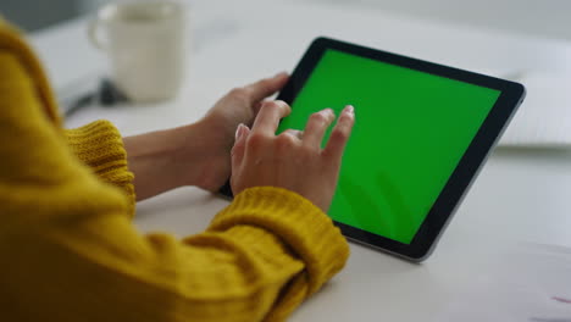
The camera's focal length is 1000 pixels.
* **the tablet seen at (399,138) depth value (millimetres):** 860
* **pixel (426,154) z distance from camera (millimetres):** 844
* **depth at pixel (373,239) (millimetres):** 837
